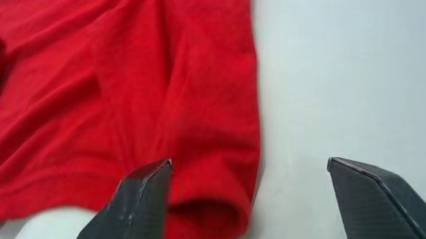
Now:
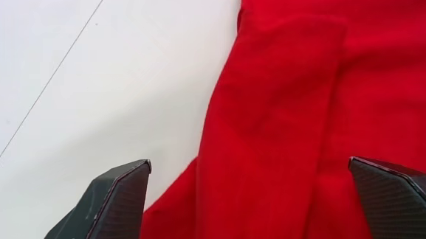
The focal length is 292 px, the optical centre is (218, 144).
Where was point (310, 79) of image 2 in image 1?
[90, 86]
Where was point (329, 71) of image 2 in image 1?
[99, 78]
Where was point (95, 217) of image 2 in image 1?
on the gripper
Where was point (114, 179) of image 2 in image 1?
on the gripper
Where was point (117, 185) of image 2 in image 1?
on the gripper
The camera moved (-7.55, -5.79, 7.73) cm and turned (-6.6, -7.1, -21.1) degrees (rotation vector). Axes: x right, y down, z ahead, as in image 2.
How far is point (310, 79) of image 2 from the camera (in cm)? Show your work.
Match in image 1: (90, 86)
Lens distortion: small
With the camera's turn undone = (90, 86) rotated by (6.6, 7.1, 21.1) degrees = (161, 18)
Parallax in x = 161 - 310 = -149 px
Pixels from centre = 161 - 218 = -57 px
Depth = (focal length * move right - pixels from centre * move ahead) / parallax = (292 * (-7.55) - (-57) * 7.73) / (-149) = (-2204.6 - (-440.61)) / (-149) = -1763.99 / (-149) = 11.8 cm
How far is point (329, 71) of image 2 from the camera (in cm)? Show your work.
Match in image 1: (99, 78)
Lens distortion: small
With the camera's turn undone = (99, 78) rotated by (6.6, 7.1, 21.1) degrees = (172, 13)
Parallax in x = 172 - 329 = -157 px
Pixels from centre = 172 - 218 = -46 px
Depth = (focal length * move right - pixels from centre * move ahead) / parallax = (292 * (-7.55) - (-46) * 7.73) / (-157) = (-2204.6 - (-355.58)) / (-157) = -1849.02 / (-157) = 11.8 cm
